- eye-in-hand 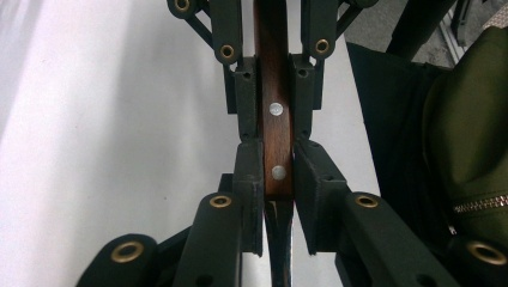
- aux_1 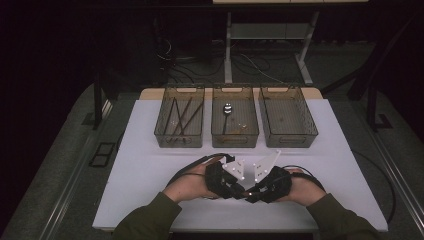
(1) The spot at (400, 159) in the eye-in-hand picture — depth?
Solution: Looks like 24.9 cm.
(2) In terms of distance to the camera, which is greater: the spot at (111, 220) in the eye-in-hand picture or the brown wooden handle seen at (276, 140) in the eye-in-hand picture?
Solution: the spot at (111, 220) in the eye-in-hand picture
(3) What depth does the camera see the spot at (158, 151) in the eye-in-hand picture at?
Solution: Somewhere near 16.1 cm.
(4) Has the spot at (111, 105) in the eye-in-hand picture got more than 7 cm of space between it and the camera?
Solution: yes
